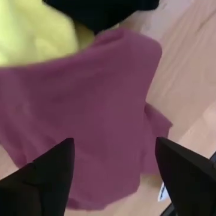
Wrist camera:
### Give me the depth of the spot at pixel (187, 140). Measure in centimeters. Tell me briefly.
Its depth is about 22.4 cm.

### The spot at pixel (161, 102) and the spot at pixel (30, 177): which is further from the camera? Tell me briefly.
The spot at pixel (161, 102), by depth.

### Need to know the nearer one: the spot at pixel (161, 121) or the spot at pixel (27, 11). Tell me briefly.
The spot at pixel (27, 11) is the nearer one.

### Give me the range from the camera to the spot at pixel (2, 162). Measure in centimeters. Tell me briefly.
18.5 cm.

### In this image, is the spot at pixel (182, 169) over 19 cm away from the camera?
nope

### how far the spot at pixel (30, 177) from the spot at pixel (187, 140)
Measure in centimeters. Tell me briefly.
It comes to 20.0 cm.

